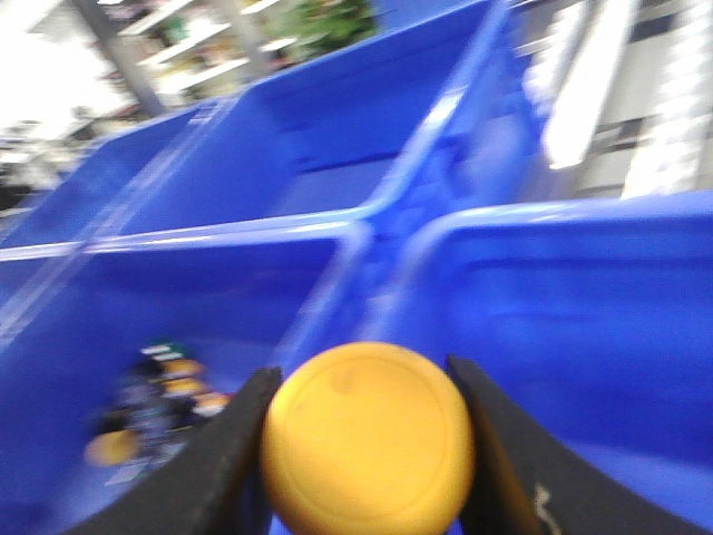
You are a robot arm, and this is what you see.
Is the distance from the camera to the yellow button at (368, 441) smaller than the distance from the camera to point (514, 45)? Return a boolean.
True
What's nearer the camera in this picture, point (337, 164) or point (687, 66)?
Point (687, 66)
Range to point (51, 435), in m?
0.591m
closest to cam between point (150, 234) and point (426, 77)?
Point (150, 234)
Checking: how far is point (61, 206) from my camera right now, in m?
1.018m
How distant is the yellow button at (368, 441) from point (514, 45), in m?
0.522m
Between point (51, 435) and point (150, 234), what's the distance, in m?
0.249m
